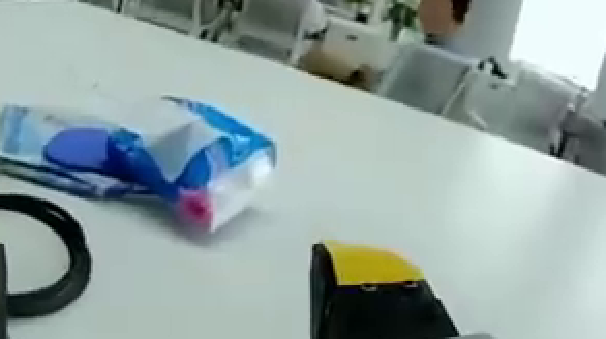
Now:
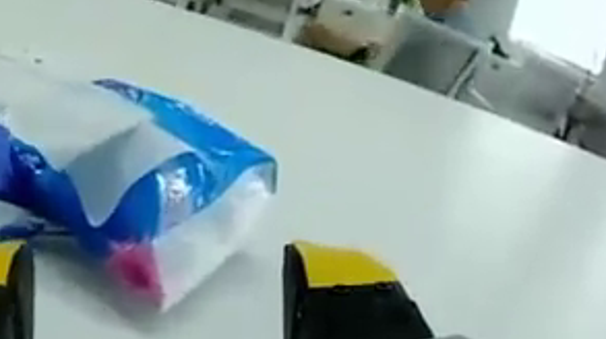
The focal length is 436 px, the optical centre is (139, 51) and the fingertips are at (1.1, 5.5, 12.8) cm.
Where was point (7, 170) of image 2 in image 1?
[104, 155]
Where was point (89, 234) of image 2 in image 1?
[165, 187]
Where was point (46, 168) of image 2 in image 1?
[133, 151]
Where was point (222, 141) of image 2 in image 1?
[243, 131]
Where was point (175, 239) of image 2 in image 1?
[219, 185]
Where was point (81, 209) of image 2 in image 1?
[160, 172]
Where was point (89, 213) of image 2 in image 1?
[166, 174]
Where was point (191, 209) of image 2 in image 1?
[227, 167]
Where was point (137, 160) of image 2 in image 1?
[194, 141]
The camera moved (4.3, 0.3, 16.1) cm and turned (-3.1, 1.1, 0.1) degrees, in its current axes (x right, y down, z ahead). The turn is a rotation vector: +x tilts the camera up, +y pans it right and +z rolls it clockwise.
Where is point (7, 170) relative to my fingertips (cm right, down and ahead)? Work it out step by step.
Same point in image 1: (104, 155)
Lens distortion: too large to triangulate
Depth by eye ≈ 27.7 cm
Right of the camera ≈ -8.9 cm
Down from the camera ≈ 8.1 cm
Offset = (right, down, depth) − fingertips = (-8.9, 8.1, 27.7) − (1.1, 5.5, 12.8) = (-10.0, 2.6, 14.9) cm
Would closing now pinch that exact spot? no
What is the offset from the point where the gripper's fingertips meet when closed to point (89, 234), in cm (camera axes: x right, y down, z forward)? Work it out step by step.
Same point in image 1: (165, 187)
Lens distortion: large, but it has little effect on this depth
Corrected for the turn = (165, 187) rotated by (3.1, -1.1, -0.1) degrees = (156, 161)
Shift in y = 161 − 234 = -73 px
Pixels from centre = 161 − 51 = 110 px
Depth = (focal length × move down − pixels from centre × move ahead) / shift = (436 × 0.3 − 110 × 16.1) / (-73) = (130.8 − 1771) / (-73) = -1640.2 / (-73) = 22.5 cm
Right of the camera ≈ -2.7 cm
Down from the camera ≈ 10.2 cm
Offset = (right, down, depth) − fingertips = (-2.7, 10.2, 22.5) − (1.1, 5.5, 12.8) = (-3.8, 4.7, 9.7) cm
Would closing now pinch that exact spot? no
